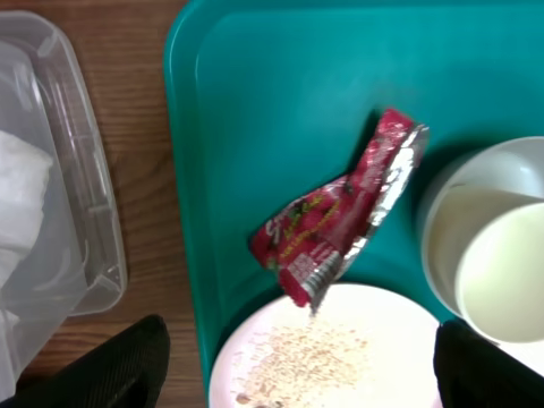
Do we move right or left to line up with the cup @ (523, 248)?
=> With the gripper as reference, the cup @ (523, 248) sits to the right.
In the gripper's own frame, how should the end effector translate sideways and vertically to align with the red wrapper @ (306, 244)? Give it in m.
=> To line the gripper up with the red wrapper @ (306, 244) in its own frame, it should move 0.002 meters to the right and 0.055 meters down.
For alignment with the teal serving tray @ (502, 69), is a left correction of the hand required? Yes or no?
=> no
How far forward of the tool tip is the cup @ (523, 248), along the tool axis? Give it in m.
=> Projected onto the approach axis, the distance from the fingertips to the cup @ (523, 248) comes to 0.083 meters.
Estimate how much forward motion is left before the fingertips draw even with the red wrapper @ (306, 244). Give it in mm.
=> Along the tool axis, the red wrapper @ (306, 244) sits beyond the tool tip by 132 millimeters.
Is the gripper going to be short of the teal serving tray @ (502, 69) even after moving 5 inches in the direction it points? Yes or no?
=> yes
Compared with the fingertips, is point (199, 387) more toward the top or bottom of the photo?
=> Point (199, 387) is closer to the bottom edge than the fingertips.
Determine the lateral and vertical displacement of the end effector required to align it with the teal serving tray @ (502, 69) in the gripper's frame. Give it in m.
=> The alignment correction needed for the teal serving tray @ (502, 69) in the end effector's frame is 0.130 meters to the right and 0.047 meters up.
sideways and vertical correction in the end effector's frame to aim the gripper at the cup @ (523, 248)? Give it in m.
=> The in-plane displacement from the gripper axis to the cup @ (523, 248) amounts to 0.109 meters to the right and 0.027 meters down.
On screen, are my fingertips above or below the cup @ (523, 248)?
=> In the image, the fingertips are below the cup @ (523, 248).
